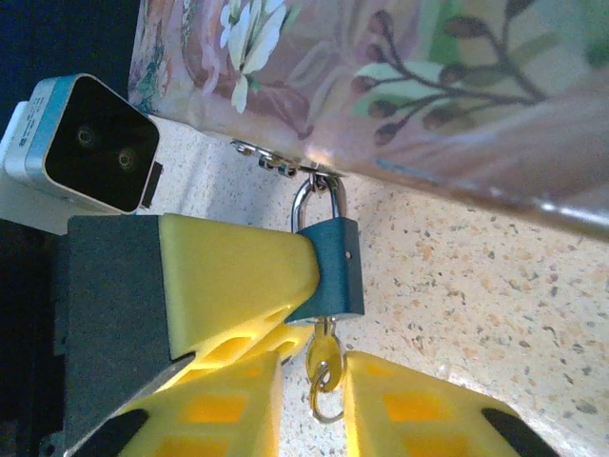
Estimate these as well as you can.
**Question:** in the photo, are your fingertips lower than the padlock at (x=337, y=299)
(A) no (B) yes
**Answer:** B

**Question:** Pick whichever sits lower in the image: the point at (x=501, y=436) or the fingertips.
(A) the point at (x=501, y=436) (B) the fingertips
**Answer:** A

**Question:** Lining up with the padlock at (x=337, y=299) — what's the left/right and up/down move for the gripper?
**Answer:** 0.3 inches to the right, then 0.6 inches up

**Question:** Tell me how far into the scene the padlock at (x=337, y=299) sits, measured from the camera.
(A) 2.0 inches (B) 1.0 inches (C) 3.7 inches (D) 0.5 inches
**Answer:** C

